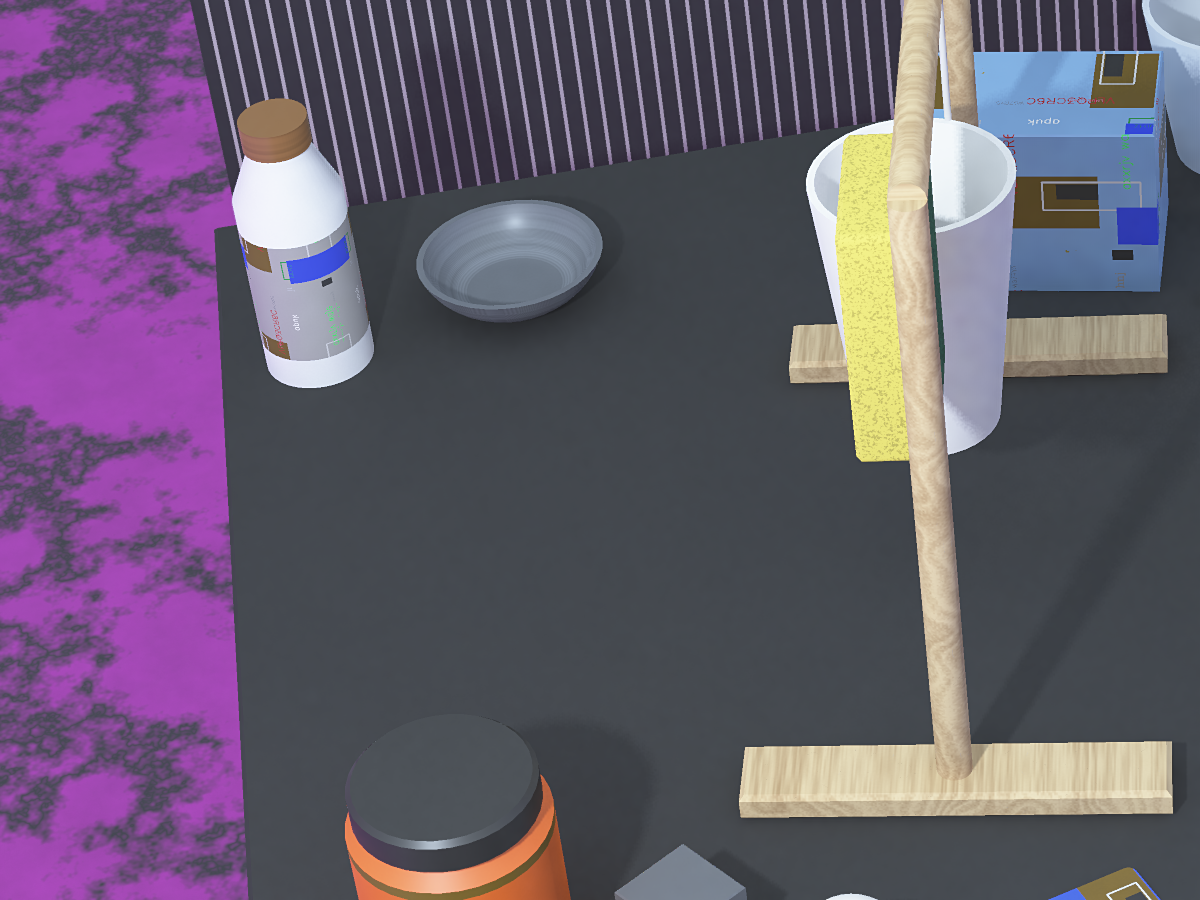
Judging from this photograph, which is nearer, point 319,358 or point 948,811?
point 948,811

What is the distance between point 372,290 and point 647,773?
358 millimetres

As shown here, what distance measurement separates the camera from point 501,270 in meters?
1.717

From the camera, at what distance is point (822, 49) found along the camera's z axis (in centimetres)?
206.1

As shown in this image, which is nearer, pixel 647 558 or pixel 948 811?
pixel 948 811

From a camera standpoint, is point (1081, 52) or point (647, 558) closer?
point (647, 558)

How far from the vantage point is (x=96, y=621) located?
293.3 centimetres

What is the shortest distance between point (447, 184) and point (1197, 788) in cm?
79.2

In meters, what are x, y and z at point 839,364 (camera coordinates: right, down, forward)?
(0.102, -0.036, 1.621)

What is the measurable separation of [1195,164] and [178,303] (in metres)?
1.665

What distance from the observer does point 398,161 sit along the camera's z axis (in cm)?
207.5

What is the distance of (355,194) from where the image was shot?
2084 millimetres

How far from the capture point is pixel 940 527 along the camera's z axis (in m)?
1.336

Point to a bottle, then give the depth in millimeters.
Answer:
(299, 251), 1626 millimeters

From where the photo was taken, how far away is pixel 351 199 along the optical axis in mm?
2086

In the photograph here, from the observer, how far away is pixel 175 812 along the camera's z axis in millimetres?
2751

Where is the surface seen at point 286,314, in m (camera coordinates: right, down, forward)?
(-0.136, -0.059, 1.647)

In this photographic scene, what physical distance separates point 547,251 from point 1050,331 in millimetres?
242
